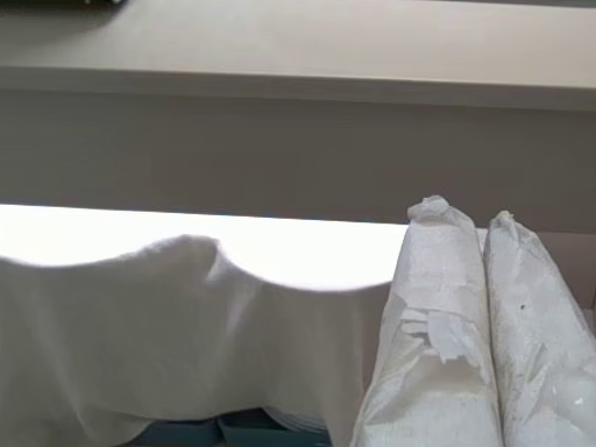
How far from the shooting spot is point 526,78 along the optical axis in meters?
0.41

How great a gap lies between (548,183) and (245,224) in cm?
33.1

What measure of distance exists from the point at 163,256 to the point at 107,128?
249 millimetres

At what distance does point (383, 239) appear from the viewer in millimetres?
685

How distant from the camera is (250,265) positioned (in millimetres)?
679

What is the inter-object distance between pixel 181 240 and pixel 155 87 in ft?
0.92

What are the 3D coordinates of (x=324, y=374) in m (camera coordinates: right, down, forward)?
(0.025, 0.138, 0.688)

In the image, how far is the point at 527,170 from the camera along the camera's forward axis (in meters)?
0.44

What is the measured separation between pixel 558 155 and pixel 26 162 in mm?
331

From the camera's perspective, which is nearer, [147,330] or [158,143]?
[158,143]

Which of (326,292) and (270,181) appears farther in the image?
(326,292)

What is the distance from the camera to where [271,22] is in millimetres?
487

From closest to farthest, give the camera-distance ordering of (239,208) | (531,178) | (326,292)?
(531,178), (239,208), (326,292)

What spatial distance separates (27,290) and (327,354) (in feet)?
0.94

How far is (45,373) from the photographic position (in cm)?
78.4

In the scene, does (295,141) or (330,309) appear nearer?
(295,141)

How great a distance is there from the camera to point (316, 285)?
0.66 meters

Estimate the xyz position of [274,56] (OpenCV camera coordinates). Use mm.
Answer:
(-11, -94, 447)

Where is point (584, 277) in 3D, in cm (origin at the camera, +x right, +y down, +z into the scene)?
(36.8, 6.8, 92.8)

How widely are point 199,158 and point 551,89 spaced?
0.21 metres

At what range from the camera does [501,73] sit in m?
0.41

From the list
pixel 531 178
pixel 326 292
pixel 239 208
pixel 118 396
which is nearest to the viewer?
pixel 531 178

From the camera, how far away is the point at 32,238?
75.0 cm
